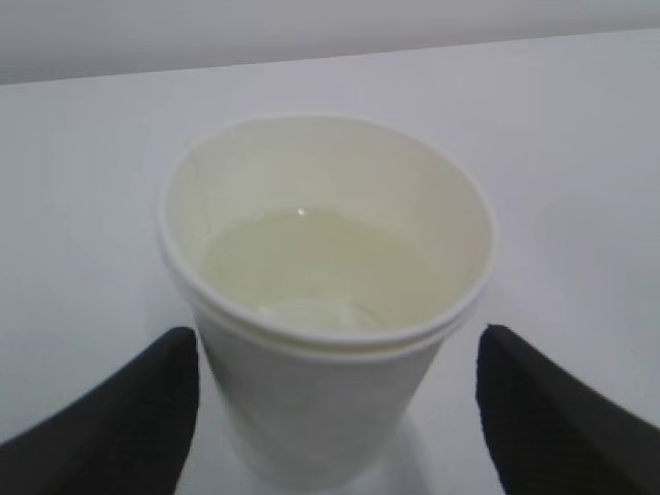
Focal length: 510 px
distance from camera to the point at (481, 322)? No need to be exact. About 192 millimetres
Quick one: the point at (187, 470) or the point at (644, 298), which is farther out from the camera? The point at (644, 298)
How far is the point at (55, 36) from where the picture was taken? No need to be exact. About 327 millimetres
How far away does the point at (588, 414) sit from the point where this was shot? No need to be exact. About 78 millimetres
I want to know how far the point at (481, 322) is from the point at (218, 420). No need to be exact. About 101 millimetres
What is the depth separation between the point at (218, 420) and the point at (77, 126), the farther of the two? No need to be exact. About 122 millimetres
Based on this photo, what's the distance between the point at (77, 126) and the point at (588, 414)? No need to be exact. About 281 millimetres
